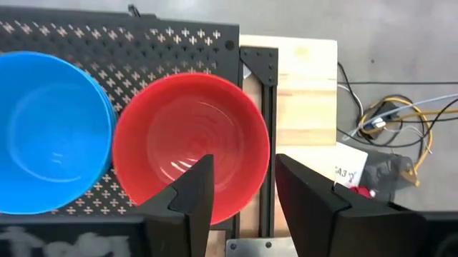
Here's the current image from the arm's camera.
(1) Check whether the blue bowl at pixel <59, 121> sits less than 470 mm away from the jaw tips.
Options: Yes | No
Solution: Yes
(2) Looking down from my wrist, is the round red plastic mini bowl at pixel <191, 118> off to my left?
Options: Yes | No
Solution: Yes
